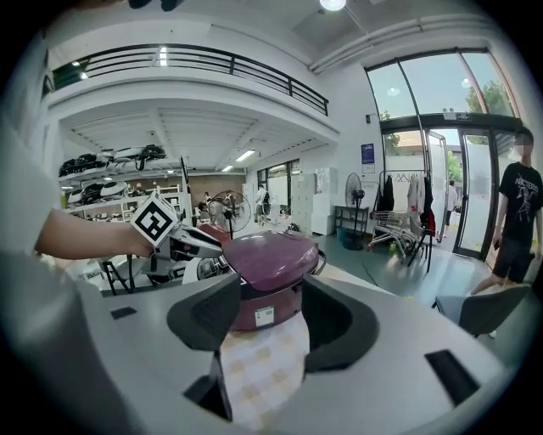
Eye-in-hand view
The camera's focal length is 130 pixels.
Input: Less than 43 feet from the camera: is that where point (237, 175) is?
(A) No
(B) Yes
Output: (B) Yes
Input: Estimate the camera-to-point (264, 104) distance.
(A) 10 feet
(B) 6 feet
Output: (B) 6 feet
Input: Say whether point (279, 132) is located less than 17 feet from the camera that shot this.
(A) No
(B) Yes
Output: (B) Yes
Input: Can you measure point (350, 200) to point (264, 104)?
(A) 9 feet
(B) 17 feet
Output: (A) 9 feet
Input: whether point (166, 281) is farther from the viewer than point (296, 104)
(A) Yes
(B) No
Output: (B) No
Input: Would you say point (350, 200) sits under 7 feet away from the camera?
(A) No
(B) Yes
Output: (A) No
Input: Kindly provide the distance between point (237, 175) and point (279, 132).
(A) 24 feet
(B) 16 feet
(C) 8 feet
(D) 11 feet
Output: (D) 11 feet
